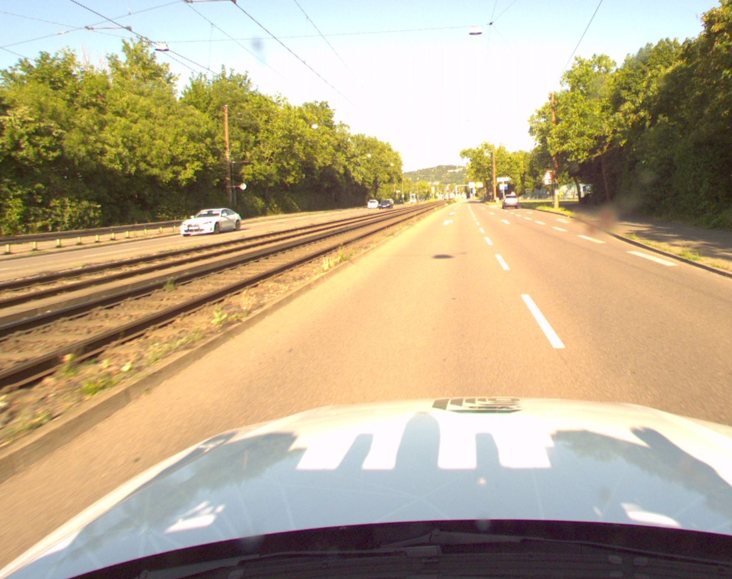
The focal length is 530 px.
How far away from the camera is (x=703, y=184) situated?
19.3 meters

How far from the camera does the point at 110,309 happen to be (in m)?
8.26

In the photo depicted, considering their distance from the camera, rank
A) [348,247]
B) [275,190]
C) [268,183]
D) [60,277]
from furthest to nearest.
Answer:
[275,190] > [268,183] > [348,247] > [60,277]

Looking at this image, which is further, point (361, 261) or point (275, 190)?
point (275, 190)

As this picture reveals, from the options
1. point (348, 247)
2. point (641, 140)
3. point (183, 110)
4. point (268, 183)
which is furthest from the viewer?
point (268, 183)

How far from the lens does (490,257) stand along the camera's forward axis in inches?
505

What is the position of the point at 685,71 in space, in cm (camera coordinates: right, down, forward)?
(1776, -1172, 2557)

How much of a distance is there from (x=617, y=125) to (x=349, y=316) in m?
38.5

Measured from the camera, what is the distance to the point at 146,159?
42591mm

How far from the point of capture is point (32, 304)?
27.4 ft

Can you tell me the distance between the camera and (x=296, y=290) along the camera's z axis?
28.9ft

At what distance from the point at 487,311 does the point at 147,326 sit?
13.0ft

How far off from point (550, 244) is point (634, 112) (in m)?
20.7

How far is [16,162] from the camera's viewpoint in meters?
32.2

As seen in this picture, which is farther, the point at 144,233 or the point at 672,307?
the point at 144,233

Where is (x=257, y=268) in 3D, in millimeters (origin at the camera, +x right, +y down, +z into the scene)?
(-2182, -498, 12109)

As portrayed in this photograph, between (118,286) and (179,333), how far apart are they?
4630 mm

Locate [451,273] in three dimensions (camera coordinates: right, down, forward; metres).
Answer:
(1.69, -0.28, 10.26)

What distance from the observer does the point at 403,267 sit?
11448mm

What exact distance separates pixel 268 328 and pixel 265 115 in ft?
206

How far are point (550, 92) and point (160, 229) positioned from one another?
44131mm

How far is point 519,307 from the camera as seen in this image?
274 inches
